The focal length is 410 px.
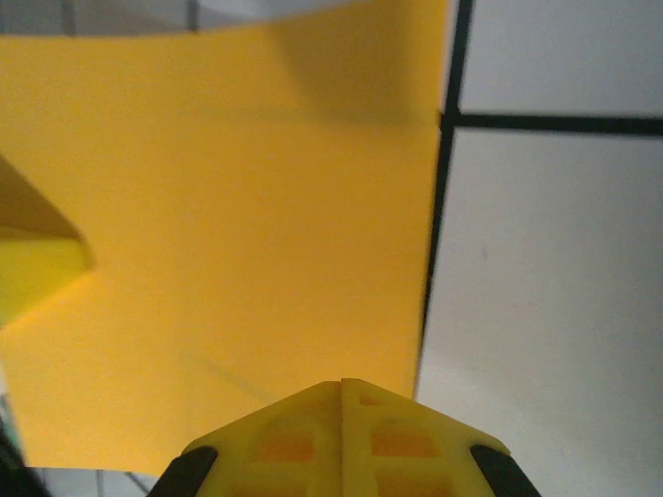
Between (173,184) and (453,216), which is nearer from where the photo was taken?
(453,216)

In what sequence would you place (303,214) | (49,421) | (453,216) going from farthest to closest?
1. (49,421)
2. (303,214)
3. (453,216)

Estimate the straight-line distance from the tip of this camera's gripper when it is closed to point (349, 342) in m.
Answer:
0.03

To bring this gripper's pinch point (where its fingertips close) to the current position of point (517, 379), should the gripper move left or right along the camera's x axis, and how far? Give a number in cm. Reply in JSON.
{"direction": "right", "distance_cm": 4.2}

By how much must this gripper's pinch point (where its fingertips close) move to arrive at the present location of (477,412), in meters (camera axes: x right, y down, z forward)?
(0.035, 0.006, 0.010)

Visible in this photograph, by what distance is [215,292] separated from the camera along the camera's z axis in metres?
0.16

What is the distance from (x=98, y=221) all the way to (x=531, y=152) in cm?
16.6

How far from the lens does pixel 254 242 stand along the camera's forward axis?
14.2cm

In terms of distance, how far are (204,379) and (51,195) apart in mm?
103

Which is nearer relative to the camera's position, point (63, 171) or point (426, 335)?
point (426, 335)

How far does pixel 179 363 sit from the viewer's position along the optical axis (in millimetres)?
181

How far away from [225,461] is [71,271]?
0.14 metres

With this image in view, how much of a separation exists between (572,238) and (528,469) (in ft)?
0.18

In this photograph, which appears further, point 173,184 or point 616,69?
point 173,184

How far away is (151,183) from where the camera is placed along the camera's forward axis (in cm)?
16.6

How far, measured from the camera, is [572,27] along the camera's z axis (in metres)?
0.08

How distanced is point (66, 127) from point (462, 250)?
16.6cm

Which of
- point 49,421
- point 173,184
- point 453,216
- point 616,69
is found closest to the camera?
point 616,69

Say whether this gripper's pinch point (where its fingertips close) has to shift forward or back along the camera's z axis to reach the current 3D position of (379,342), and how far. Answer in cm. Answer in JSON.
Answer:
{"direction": "forward", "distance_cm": 2.4}

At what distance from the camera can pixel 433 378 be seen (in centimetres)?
10.9

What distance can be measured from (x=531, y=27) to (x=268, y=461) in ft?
0.31

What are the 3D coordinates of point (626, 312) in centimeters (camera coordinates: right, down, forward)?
(5.9, 1.2, 8.1)

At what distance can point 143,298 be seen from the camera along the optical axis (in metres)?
0.18

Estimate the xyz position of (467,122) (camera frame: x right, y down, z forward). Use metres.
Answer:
(0.031, -0.030, 0.094)

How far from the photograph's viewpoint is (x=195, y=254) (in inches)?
6.41

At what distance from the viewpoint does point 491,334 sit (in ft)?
0.32

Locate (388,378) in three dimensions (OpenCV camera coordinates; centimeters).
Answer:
(1.7, 3.6, 11.7)
